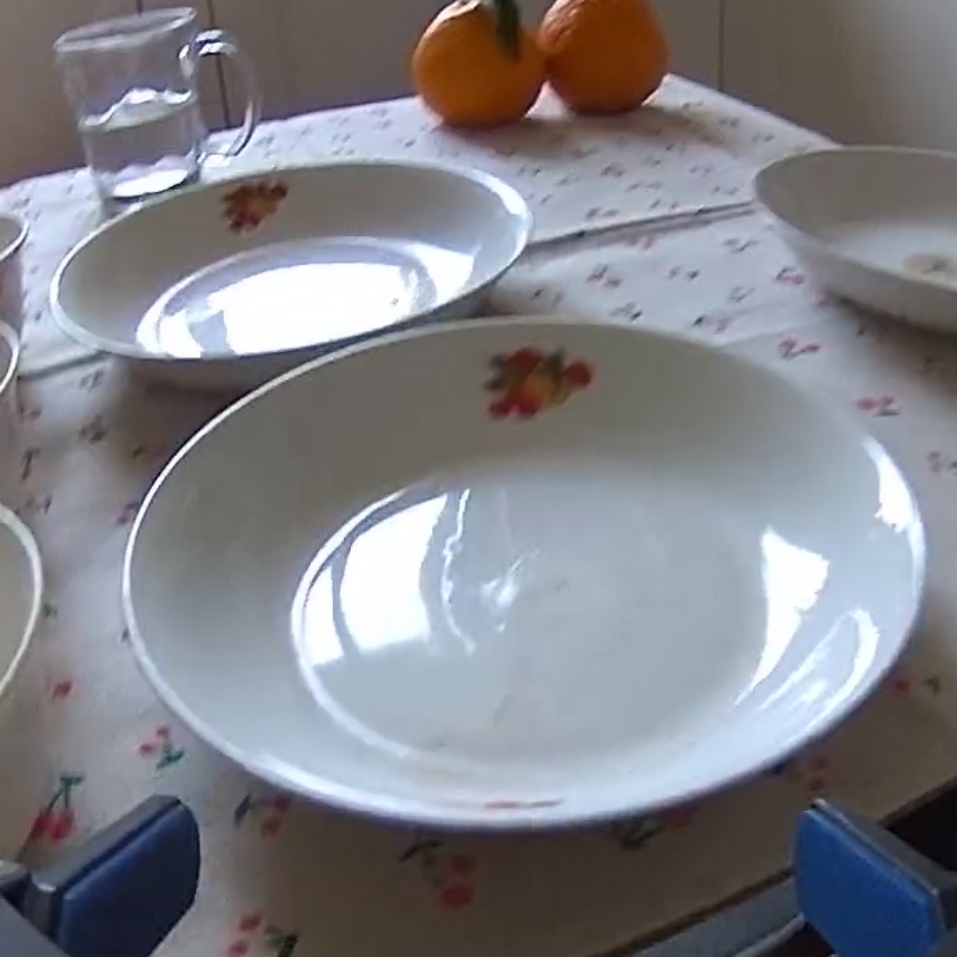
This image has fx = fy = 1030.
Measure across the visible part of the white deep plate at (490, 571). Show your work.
True span: about 17.2 cm
Edges: (126, 573), (923, 573)
Span in pixels = 923 - 126 = 797 px
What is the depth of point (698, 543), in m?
0.26
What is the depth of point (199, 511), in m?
0.24
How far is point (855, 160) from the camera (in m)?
0.44
